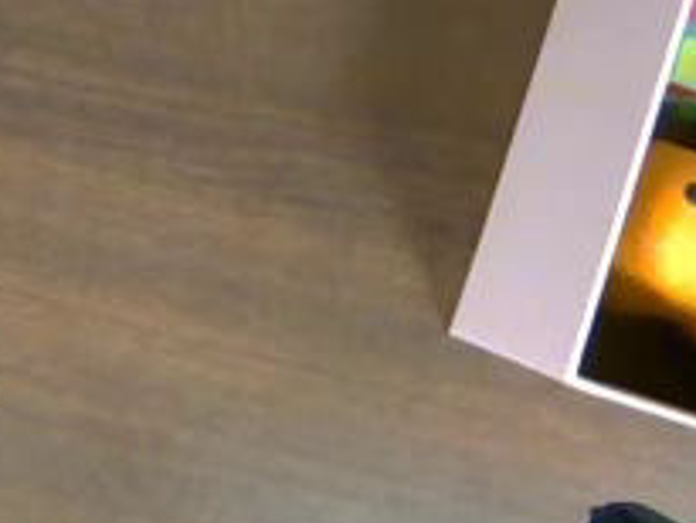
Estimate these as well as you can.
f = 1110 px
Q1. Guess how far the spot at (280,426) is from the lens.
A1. 44.8 cm

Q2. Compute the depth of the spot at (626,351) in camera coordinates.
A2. 47.3 cm

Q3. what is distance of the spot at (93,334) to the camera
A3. 42.7 cm

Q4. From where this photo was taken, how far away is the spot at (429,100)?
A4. 45.4 cm

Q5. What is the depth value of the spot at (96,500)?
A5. 43.2 cm

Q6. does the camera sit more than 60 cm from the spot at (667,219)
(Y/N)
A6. N

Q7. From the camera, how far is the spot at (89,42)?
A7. 41.9 cm

